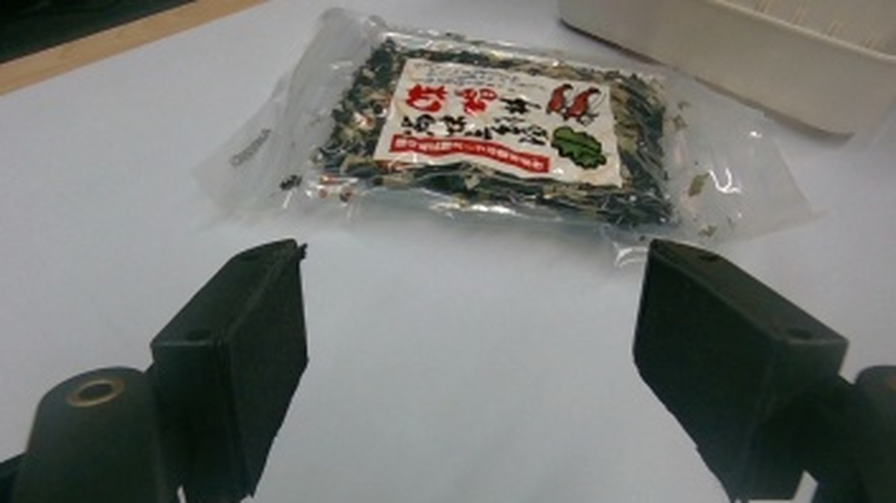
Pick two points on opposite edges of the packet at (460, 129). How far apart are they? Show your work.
Physical size ≈ 28.9 cm
Edges: (265, 106), (787, 170)
Size in pixels = √((787 - 265)² + (170 - 106)²) = 526 px
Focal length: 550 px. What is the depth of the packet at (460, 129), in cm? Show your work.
Depth = focal length × physical size / size in pixels = 550 × 28.9 / 526 = 30.2 cm
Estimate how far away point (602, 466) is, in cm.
19.0
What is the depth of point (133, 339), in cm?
21.0
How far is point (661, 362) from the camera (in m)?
0.100
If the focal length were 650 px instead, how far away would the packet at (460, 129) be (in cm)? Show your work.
Depth = focal length × physical size / size in pixels = 650 × 28.9 / 526 = 35.7 cm
